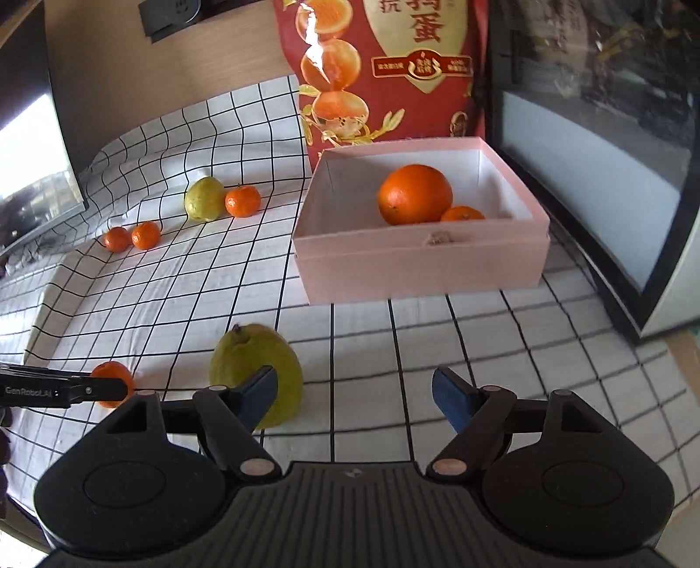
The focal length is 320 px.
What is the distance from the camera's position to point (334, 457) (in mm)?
182

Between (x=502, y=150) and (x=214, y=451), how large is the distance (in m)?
0.47

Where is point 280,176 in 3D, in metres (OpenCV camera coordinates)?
(-0.111, -0.180, 0.469)

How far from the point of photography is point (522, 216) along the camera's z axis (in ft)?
0.86

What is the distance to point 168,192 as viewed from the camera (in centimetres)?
45.0

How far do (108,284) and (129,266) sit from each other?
0.139 ft

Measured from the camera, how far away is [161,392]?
9.16 inches

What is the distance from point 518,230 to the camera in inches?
8.56

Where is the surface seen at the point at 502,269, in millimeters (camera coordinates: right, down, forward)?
(119, -20, 241)

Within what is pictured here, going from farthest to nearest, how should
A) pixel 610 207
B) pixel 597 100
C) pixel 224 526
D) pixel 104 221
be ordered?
pixel 104 221 > pixel 597 100 > pixel 610 207 > pixel 224 526

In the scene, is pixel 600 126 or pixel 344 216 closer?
pixel 600 126

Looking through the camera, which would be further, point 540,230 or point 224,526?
point 540,230

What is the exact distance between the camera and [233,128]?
0.47m

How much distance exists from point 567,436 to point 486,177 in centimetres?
35.7

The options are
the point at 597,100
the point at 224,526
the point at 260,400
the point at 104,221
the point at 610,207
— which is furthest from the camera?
the point at 104,221

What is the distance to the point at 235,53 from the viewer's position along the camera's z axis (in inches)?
15.03

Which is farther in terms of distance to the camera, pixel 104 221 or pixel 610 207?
pixel 104 221

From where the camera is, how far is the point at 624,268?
0.19 m

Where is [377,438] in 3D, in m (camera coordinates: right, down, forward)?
(0.015, 0.089, 0.187)

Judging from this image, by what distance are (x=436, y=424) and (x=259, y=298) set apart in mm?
193

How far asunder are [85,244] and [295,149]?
15.61 inches

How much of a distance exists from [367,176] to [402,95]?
0.11 m

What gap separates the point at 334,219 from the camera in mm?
364
